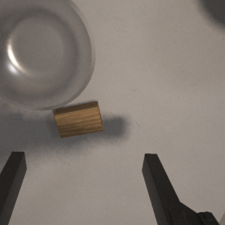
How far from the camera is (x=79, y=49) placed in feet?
0.578

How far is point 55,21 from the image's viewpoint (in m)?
0.170

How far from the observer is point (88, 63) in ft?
0.554

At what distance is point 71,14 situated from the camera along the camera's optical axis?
0.158 m

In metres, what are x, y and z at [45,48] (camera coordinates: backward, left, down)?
(-0.180, 0.056, -0.053)

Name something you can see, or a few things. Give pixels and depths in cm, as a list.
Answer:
- block (79, 120): 19.7 cm
- bowl (33, 46): 17.8 cm

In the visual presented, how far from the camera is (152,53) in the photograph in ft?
0.623

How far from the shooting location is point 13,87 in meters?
0.180

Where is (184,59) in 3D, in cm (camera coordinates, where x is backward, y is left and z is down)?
(-19.4, -5.9, -4.4)

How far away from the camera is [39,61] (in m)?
0.184

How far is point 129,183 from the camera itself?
25.2 cm
